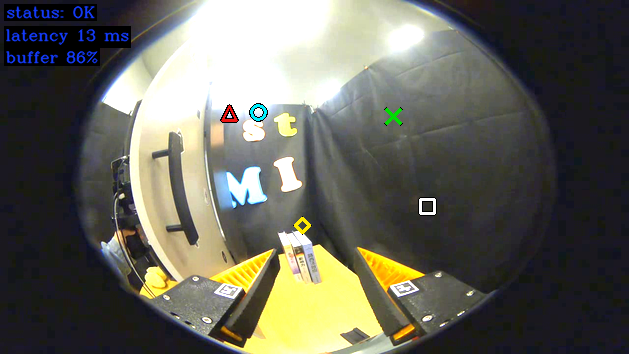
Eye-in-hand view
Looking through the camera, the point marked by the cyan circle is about 1137 mm away.
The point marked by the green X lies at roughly 607 mm from the camera.
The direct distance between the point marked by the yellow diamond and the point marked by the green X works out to 931 mm.
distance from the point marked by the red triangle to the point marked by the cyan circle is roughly 252 mm
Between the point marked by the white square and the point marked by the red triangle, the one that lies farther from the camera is the point marked by the red triangle.
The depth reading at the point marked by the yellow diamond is 1035 mm.
